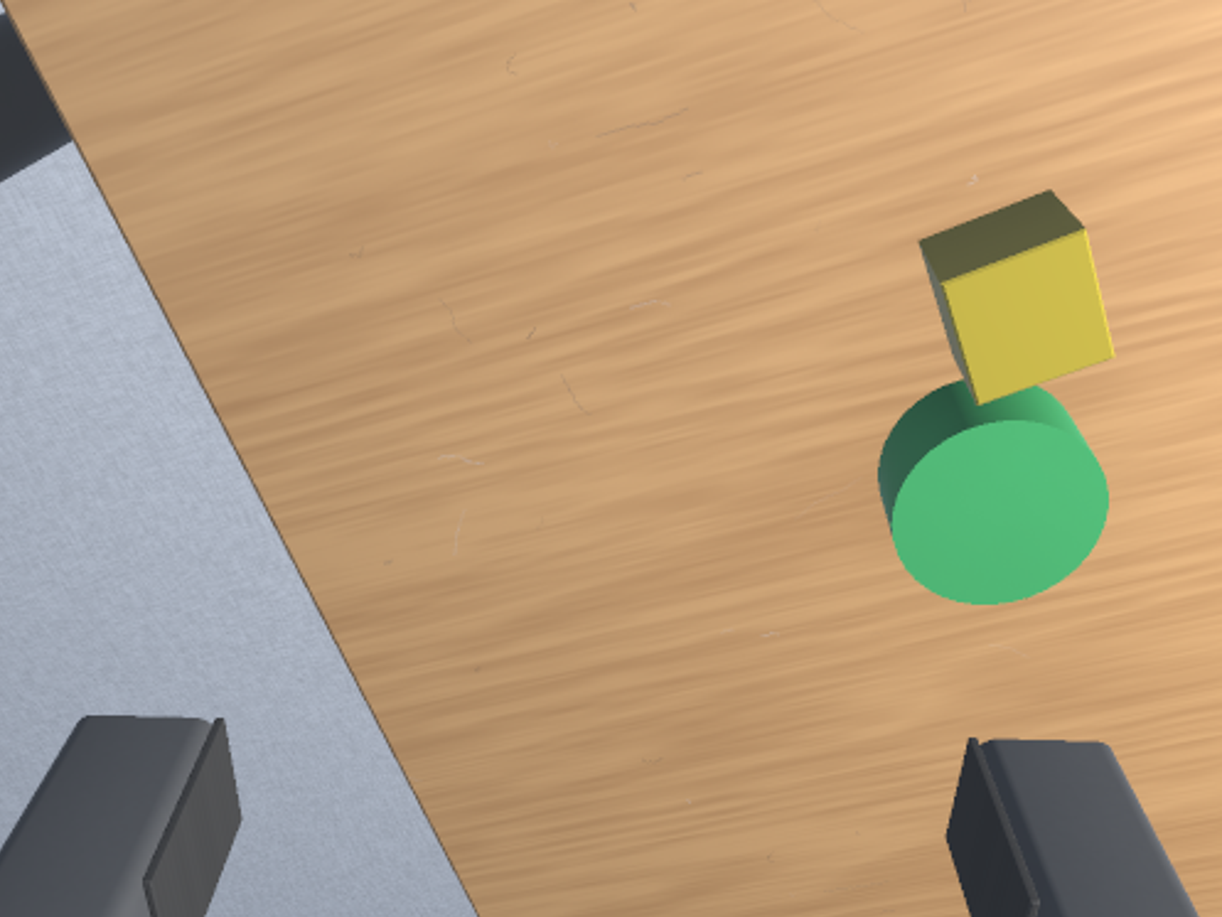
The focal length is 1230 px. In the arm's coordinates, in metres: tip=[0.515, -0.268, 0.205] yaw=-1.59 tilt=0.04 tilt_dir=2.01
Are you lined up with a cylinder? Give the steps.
Cylinder: at (992, 495)
Where the gripper would land: (647, 198)
Error right in the picture ≈ 0.085 m
Error up in the picture ≈ -0.059 m
Picture right, in the arm's axes = (cos(yaw), sin(yaw)) = (cos(-1.59), sin(-1.59)) = (-0.019, -1.000)
Picture up, in the arm's axes = (-sin(yaw), cos(yaw)) = (1.000, -0.019)
Move = error right × picture right + error up × picture up = 0.085 × (-0.019, -1.000) + (-0.059) × (1.000, -0.019) = (-0.061, -0.084) m
Goal = tip + move = (0.515, -0.268) + (-0.061, -0.084) = (0.454, -0.352) m
Length of the move = √((-0.061)² + (-0.084)²) = 0.104 m
Lined up (within 0.02 m)? 0.104 ≥ 0.02, so no
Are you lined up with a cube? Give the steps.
Cube: at (1019, 296)
Where the gripper would land: (647, 198)
Error right in the picture ≈ 0.080 m
Error up in the picture ≈ -0.008 m
Picture right, in the arm's axes = (cos(yaw), sin(yaw)) = (cos(-1.59), sin(-1.59)) = (-0.019, -1.000)
Picture up, in the arm's axes = (-sin(yaw), cos(yaw)) = (1.000, -0.019)
Move = error right × picture right + error up × picture up = 0.080 × (-0.019, -1.000) + (-0.008) × (1.000, -0.019) = (-0.010, -0.080) m
Goal = tip + move = (0.515, -0.268) + (-0.010, -0.080) = (0.505, -0.348) m
Length of the move = √((-0.010)² + (-0.080)²) = 0.081 m
Lined up (within 0.02 m)? 0.081 ≥ 0.02, so no
